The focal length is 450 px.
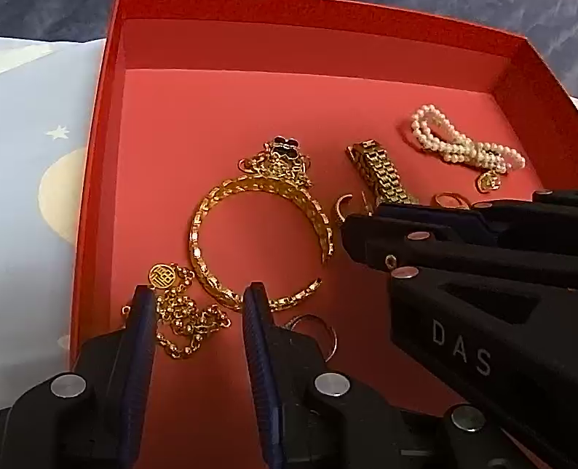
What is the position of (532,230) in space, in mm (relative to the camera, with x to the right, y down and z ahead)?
(82, 1, 136)

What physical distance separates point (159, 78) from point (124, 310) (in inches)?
4.77

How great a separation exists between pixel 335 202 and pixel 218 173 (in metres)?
0.052

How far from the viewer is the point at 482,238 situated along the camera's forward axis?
0.461 feet

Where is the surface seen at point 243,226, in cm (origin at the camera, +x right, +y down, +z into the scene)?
(-1.8, -0.3, 17.9)

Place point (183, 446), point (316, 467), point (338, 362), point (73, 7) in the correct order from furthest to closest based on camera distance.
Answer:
point (73, 7), point (338, 362), point (183, 446), point (316, 467)

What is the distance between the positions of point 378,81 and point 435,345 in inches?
7.51

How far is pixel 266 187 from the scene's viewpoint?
0.623 feet

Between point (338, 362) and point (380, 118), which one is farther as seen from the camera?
point (380, 118)

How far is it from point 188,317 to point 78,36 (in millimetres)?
583

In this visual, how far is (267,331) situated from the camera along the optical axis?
99mm

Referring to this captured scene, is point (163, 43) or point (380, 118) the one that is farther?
point (380, 118)

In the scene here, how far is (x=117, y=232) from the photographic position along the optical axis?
16.3 cm

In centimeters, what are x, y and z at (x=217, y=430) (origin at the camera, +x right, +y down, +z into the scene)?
(-2.1, 6.5, 13.8)

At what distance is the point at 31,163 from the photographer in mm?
165

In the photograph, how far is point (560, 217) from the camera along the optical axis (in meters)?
0.125

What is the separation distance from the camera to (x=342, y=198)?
0.198m

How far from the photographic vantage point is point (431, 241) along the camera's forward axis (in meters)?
0.128

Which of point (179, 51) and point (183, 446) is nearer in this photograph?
point (183, 446)

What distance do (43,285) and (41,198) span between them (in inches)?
1.49

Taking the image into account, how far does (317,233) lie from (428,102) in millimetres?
119

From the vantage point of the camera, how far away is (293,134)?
8.25 inches

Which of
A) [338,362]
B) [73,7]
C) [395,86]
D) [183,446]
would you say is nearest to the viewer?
[183,446]
